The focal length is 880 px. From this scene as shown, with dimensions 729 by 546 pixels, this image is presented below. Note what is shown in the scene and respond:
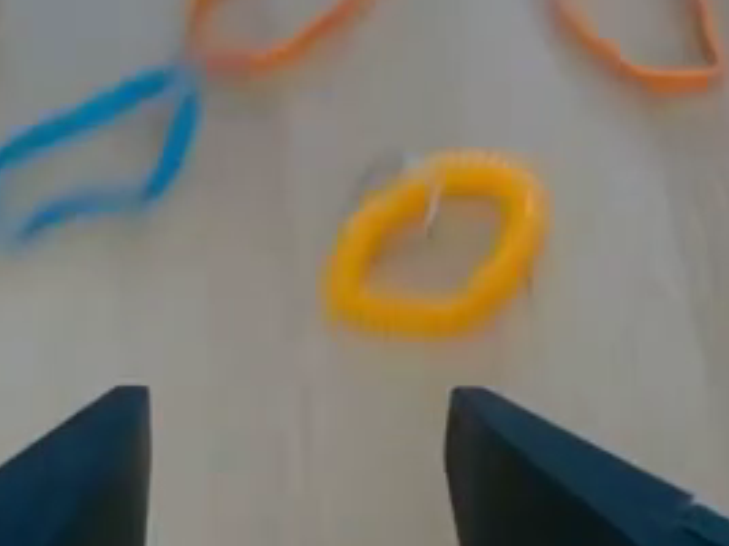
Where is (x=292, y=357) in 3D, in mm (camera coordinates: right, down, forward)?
(-20, 22, 232)

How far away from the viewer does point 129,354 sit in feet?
0.776

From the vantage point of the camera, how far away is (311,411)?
228 mm

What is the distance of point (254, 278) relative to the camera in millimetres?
239

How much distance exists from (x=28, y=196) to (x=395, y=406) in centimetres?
12.5

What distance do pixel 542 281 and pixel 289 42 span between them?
0.099 m

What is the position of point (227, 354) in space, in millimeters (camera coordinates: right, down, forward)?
(-37, 22, 234)

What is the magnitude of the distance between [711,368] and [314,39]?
136mm

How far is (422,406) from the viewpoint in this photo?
0.226 metres

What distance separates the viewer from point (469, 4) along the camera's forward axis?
0.257 m

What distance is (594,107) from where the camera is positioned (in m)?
0.244

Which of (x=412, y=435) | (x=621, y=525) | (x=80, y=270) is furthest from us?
(x=80, y=270)

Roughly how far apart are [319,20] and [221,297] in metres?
0.087

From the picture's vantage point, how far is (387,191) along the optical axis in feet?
0.787

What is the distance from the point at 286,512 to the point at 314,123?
107mm

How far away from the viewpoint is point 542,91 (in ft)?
0.810

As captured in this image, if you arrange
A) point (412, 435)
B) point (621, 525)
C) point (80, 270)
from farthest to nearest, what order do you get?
1. point (80, 270)
2. point (412, 435)
3. point (621, 525)

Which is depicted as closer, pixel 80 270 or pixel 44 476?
pixel 44 476

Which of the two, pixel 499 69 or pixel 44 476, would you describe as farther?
pixel 499 69

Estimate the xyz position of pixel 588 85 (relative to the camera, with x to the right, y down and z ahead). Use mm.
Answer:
(58, -50, 246)

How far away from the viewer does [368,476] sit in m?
0.223

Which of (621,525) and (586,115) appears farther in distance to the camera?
(586,115)

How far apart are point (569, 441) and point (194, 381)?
0.155 metres
